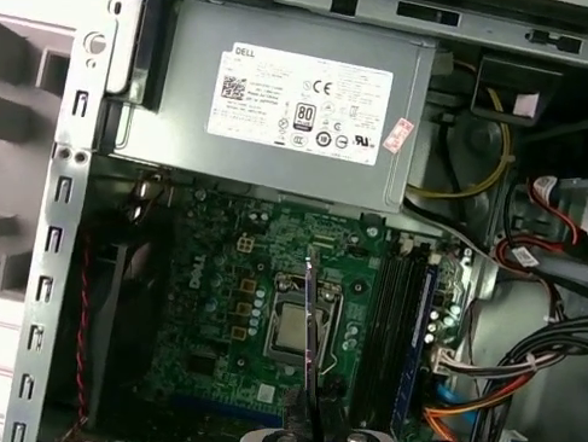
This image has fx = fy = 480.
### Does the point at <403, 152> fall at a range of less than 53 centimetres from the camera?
Yes.

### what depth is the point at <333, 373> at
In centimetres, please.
Approx. 36.4 centimetres.

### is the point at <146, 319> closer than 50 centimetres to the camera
Yes.

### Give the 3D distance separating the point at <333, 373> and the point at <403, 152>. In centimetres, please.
Approx. 20.9 centimetres.

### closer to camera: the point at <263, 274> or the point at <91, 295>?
The point at <91, 295>.

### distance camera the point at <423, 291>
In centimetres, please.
Approx. 34.5 centimetres.

